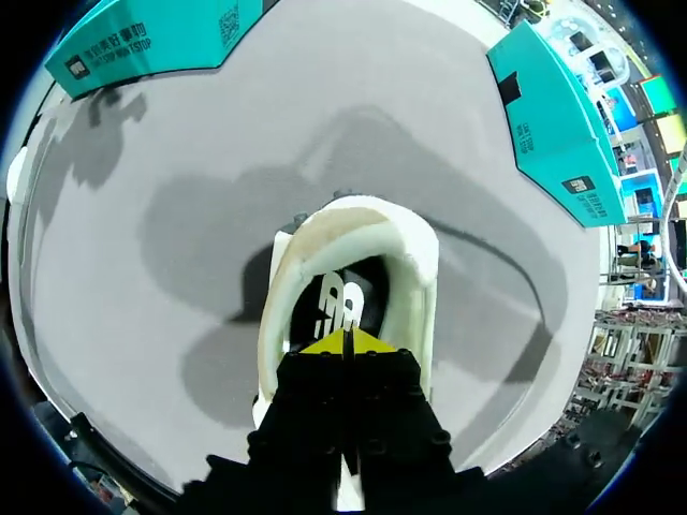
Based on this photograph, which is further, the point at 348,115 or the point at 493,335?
the point at 493,335

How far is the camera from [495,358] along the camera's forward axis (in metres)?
0.222

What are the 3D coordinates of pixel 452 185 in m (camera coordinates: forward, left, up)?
(0.212, -0.107, 0.064)

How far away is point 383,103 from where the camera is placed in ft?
0.654

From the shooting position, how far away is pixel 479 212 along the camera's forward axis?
0.220 meters

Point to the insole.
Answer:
(341, 302)

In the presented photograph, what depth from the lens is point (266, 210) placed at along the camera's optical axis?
16.9 centimetres

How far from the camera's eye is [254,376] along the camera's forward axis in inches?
6.23

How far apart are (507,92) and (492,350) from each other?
0.398 metres

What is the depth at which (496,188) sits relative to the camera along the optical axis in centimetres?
23.1

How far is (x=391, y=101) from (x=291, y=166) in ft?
0.426

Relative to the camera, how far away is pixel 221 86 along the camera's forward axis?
0.160 meters

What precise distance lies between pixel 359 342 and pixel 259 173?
0.148 meters

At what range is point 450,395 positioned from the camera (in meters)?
0.204

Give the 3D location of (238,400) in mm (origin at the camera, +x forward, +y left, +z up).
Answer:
(152, 98, -137)

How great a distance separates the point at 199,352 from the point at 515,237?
368 mm

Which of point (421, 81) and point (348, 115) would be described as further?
point (421, 81)

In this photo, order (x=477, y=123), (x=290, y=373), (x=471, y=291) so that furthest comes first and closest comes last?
1. (x=477, y=123)
2. (x=471, y=291)
3. (x=290, y=373)
